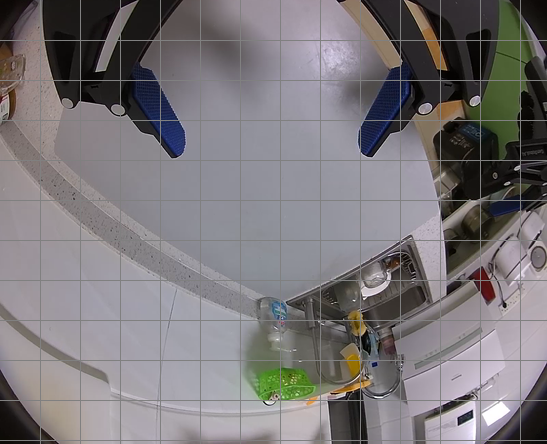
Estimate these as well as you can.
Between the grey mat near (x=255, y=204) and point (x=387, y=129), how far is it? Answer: roughly 28.7cm
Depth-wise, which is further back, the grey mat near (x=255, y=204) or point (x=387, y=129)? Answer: the grey mat near (x=255, y=204)
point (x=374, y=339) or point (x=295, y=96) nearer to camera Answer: point (x=295, y=96)
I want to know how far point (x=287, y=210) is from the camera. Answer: roughly 36.1cm
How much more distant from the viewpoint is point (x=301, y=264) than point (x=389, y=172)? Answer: roughly 14.9cm
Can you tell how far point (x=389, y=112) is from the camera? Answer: roughly 6.7cm
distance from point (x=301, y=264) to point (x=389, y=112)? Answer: roughly 42.6cm
